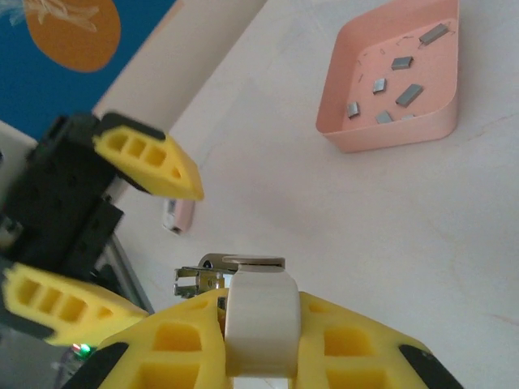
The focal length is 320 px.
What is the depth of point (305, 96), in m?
0.448
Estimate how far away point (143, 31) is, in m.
0.650
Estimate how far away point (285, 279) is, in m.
0.075
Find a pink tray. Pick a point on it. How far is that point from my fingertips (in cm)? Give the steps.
Where the fingertips would meet: at (262, 308), depth ≈ 9.4 cm
Pink tray: at (384, 34), depth ≈ 39.0 cm
Ahead = object depth − fingertip depth = 39.0 − 9.4 = 29.6 cm
Right of the fingertips ≈ 15.6 cm
Down from the fingertips ≈ -23.2 cm
Total distance = √(ahead² + right² + down²) = √(29.6² + 15.6² + (-23.2)²) = 40.7 cm
